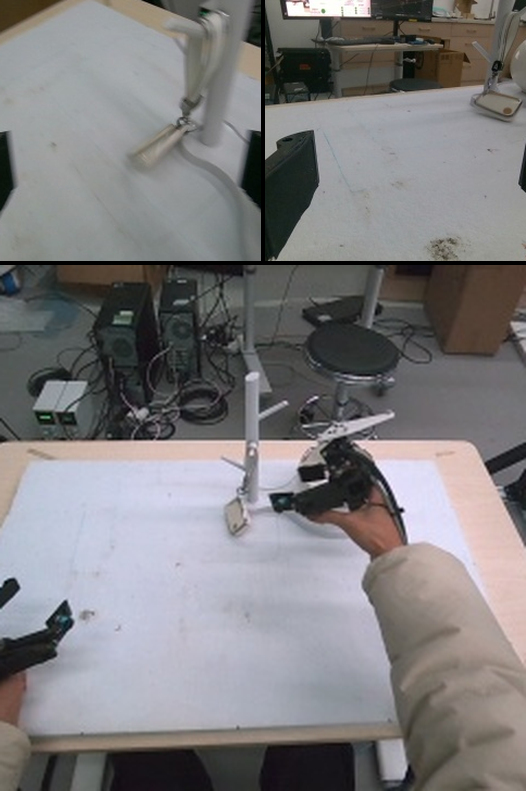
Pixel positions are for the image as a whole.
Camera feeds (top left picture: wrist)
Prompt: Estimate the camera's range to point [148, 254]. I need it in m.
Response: roughly 0.216 meters

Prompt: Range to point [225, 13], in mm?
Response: roughly 166 millimeters

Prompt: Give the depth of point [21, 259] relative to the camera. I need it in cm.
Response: roughly 22.3 centimeters

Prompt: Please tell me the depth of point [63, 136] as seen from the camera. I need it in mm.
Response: roughly 310 millimeters

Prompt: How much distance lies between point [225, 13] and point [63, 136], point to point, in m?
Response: roughly 0.219 meters

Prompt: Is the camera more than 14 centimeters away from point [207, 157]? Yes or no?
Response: yes

